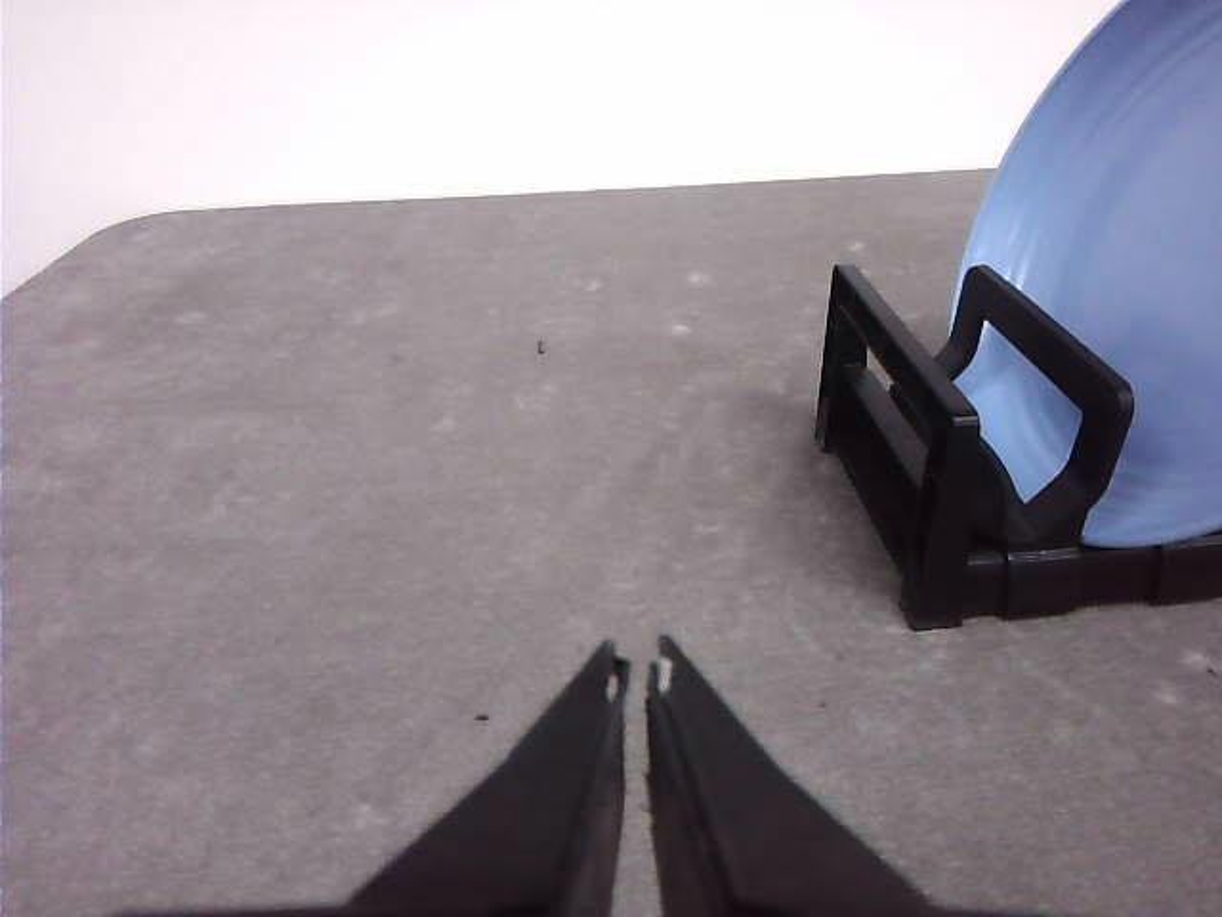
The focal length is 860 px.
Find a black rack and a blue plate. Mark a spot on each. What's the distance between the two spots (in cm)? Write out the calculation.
Black rack: at (974, 549), depth ≈ 28.1 cm
Blue plate: at (1100, 211), depth ≈ 33.2 cm
Offset in the image plane ≈ 14.1 cm
Depth offset = 33.2 - 28.1 = 5.1 cm
Total distance = sqrt(offset in the image plane^2 + depth offset^2) = sqrt(14.1^2 + 5.1^2) = 15.0 cm
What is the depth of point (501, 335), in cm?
47.4
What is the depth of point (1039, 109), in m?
0.349
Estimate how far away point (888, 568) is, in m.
0.305
